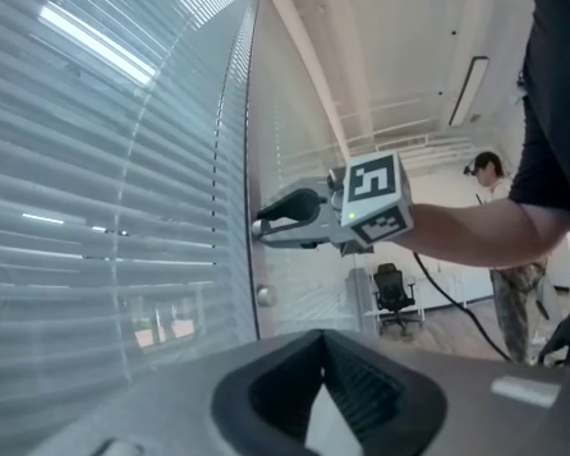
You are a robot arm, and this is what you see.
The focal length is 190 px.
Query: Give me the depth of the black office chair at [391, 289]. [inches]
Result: About 96.7 in.
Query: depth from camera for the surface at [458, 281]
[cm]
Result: Looks like 230.0 cm.
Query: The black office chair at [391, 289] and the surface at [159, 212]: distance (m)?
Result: That's roughly 2.956 m.
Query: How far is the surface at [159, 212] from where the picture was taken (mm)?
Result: The camera is 190 mm from the surface at [159, 212].
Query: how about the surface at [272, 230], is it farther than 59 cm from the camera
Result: Nope
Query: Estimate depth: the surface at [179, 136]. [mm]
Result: Maybe 226 mm.
